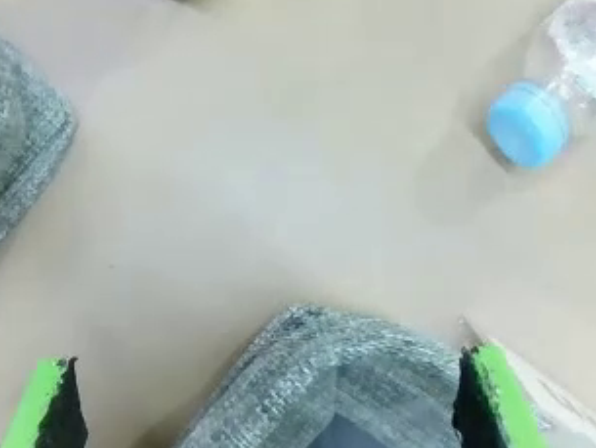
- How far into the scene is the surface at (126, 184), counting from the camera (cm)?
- around 25.9 cm
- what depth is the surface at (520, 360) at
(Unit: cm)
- around 28.8 cm
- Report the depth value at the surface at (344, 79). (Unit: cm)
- around 27.9 cm
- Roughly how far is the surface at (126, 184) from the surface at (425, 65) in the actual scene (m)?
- around 0.132 m
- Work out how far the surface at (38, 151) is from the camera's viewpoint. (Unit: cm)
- around 24.3 cm
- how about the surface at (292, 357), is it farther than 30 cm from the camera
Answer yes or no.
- no
